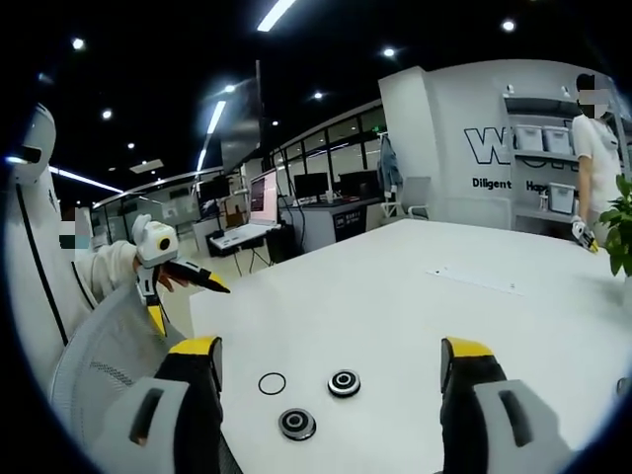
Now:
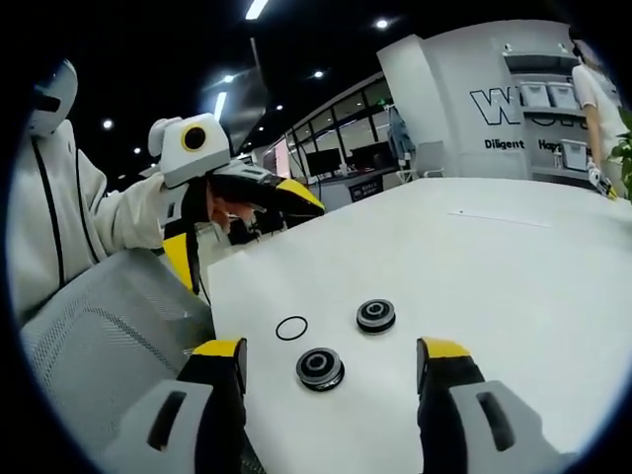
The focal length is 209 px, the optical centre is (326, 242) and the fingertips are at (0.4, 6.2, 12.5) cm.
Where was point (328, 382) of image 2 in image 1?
[305, 435]
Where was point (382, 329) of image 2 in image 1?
[349, 396]
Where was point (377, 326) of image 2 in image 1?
[345, 394]
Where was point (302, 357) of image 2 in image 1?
[283, 415]
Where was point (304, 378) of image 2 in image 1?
[285, 431]
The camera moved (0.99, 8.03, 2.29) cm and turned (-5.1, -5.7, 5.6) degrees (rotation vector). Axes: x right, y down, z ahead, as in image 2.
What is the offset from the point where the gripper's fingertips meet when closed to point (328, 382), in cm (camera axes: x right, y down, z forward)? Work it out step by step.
In image 1: (305, 435)
Lens distortion: too large to triangulate
Estimated depth ≈ 15.1 cm
Right of the camera ≈ 0.2 cm
Down from the camera ≈ 12.1 cm
From the fingertips = (right, down, depth) − fingertips = (0.2, 12.1, 15.1) − (0.4, 6.2, 12.5) = (-0.2, 5.9, 2.6) cm
Between the fingers? no
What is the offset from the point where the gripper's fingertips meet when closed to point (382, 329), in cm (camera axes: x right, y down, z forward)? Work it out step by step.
In image 1: (349, 396)
Lens distortion: too large to triangulate
Estimated depth ≈ 20.1 cm
Right of the camera ≈ 5.9 cm
Down from the camera ≈ 9.1 cm
From the fingertips = (right, down, depth) − fingertips = (5.9, 9.1, 20.1) − (0.4, 6.2, 12.5) = (5.5, 2.9, 7.6) cm
Between the fingers? no
